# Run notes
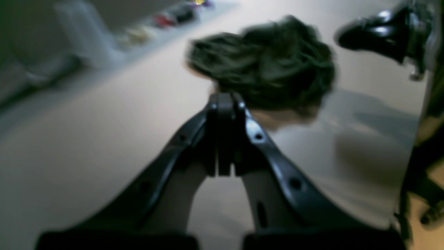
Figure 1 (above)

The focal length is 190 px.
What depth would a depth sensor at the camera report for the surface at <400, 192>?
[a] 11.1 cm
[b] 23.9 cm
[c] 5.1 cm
b
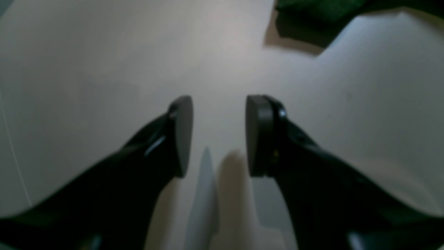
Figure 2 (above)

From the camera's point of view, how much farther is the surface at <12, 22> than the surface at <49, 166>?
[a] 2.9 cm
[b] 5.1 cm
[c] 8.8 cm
b
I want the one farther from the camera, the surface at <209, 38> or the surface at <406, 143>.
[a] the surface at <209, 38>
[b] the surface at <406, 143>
a
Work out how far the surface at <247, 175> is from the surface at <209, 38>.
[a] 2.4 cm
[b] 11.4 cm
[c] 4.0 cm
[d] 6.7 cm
b
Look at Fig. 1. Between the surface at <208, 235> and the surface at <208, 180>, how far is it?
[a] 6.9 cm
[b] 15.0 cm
a
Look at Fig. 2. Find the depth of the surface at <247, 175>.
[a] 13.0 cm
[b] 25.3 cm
a
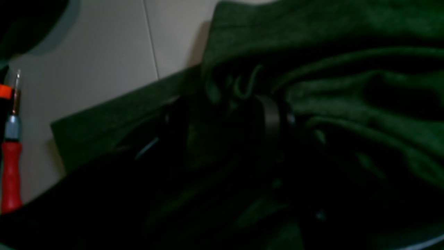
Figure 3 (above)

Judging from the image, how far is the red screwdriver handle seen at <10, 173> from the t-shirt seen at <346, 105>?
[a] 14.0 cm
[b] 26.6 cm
b
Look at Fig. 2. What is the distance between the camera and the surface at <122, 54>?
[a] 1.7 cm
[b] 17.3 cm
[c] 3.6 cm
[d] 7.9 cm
b
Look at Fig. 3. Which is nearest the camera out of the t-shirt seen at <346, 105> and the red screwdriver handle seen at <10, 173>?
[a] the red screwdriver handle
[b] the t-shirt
b
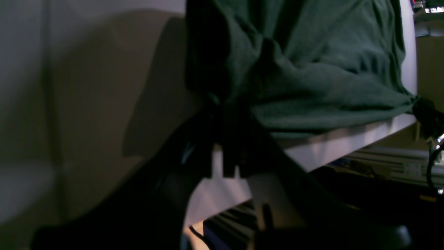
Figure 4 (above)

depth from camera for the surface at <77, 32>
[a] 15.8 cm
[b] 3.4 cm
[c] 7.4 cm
c
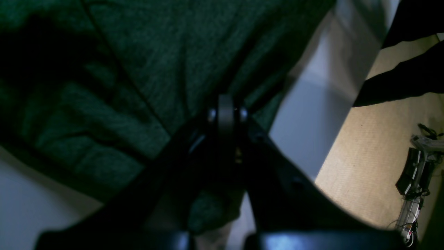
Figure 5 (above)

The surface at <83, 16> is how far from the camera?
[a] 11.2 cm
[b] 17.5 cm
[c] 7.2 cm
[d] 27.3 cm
a
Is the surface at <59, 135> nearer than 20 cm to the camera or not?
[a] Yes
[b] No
a
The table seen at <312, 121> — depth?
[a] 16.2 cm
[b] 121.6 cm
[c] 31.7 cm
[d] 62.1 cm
a
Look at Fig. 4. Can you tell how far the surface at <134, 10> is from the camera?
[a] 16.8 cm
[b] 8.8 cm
b
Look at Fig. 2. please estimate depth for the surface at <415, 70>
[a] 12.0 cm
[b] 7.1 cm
a
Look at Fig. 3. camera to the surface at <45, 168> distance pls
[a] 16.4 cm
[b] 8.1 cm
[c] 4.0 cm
a
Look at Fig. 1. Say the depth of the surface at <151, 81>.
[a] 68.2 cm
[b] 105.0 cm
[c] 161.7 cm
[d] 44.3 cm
d
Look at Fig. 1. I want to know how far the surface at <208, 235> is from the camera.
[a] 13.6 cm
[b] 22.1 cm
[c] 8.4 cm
b
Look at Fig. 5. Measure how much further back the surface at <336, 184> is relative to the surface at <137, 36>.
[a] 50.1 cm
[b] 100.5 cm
b
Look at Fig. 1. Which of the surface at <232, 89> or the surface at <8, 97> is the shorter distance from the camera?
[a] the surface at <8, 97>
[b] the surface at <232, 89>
b
